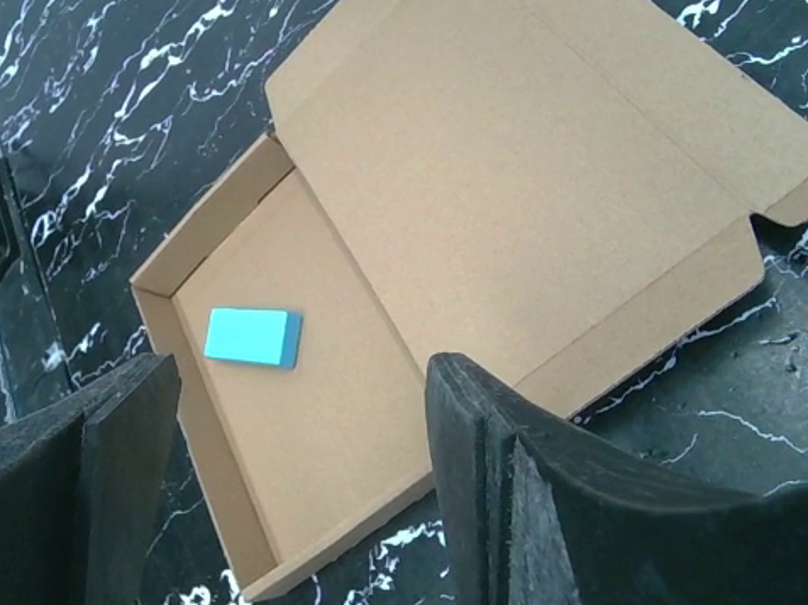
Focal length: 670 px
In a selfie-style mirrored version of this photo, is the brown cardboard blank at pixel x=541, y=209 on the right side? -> no
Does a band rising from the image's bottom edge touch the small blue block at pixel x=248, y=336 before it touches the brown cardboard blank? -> yes
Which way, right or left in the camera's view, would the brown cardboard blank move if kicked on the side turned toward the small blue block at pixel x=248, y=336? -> right
